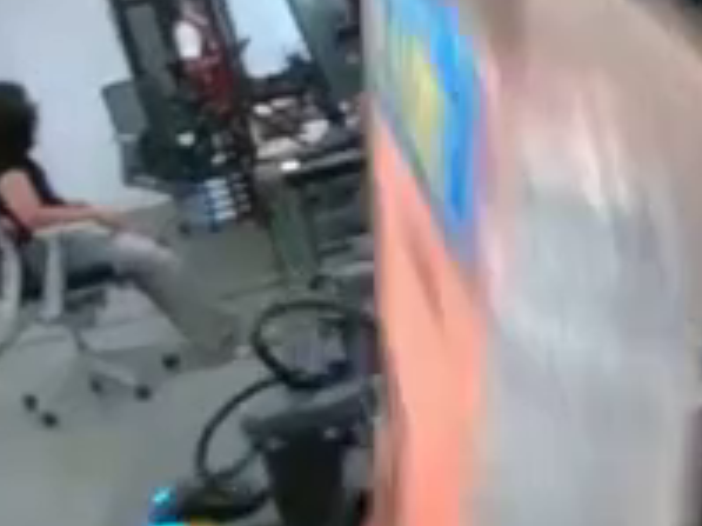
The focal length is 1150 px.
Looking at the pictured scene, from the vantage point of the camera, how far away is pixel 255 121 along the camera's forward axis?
14.847 feet

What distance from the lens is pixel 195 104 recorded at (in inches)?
190.82

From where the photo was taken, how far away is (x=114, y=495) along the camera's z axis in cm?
386.9

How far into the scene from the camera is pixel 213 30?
5254 mm
